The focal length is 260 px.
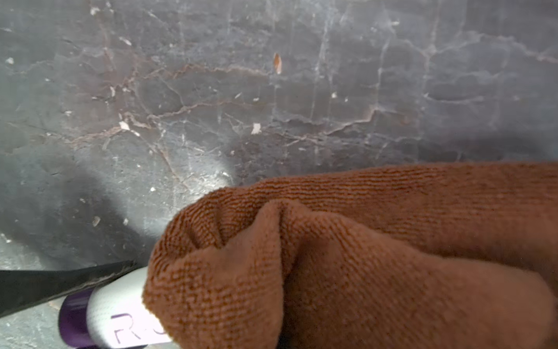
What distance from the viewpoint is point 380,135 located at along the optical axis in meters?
0.107

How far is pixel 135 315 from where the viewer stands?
0.334ft

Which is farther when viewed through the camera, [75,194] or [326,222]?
[75,194]

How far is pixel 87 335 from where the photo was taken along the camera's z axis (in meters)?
0.104

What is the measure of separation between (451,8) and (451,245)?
72 millimetres

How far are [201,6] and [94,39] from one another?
0.178 feet

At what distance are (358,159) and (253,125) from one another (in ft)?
0.143

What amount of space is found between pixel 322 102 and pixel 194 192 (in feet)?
0.221

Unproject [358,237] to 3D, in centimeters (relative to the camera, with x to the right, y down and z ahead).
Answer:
(2.2, 1.7, 8.2)

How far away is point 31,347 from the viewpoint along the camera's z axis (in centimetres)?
16.1

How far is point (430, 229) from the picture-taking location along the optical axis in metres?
0.097

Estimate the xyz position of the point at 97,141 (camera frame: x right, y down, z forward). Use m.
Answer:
(-0.092, -0.016, 0.120)

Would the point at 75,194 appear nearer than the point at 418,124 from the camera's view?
No

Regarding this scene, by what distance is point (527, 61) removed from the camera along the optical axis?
0.098 metres

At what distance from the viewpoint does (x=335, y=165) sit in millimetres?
111

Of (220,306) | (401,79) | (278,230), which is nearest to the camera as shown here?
(220,306)

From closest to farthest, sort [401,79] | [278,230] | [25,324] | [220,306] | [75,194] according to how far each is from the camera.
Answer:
1. [220,306]
2. [278,230]
3. [401,79]
4. [75,194]
5. [25,324]

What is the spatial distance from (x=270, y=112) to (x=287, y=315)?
2.76 inches

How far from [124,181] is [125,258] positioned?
4.2 centimetres

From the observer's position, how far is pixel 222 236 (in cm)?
9.1

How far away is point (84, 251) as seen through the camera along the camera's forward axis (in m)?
0.136

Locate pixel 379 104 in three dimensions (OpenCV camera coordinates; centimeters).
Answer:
(3.6, -2.4, 10.5)
